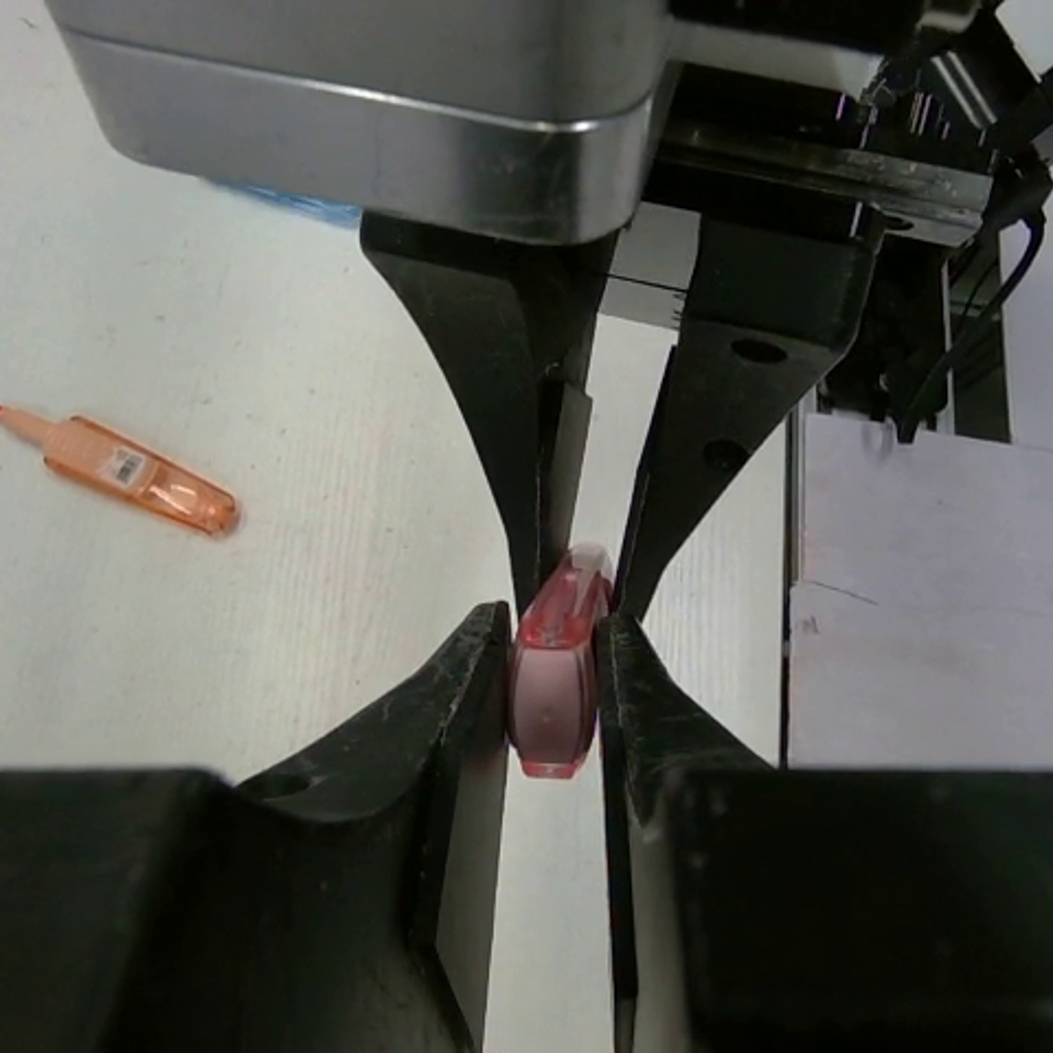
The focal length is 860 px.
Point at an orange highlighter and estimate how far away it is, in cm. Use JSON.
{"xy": [91, 455], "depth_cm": 37.7}
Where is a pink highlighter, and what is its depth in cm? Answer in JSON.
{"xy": [553, 670], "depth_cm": 13.1}
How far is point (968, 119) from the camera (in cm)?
35.1
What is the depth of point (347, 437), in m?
0.410
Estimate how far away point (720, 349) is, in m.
0.115
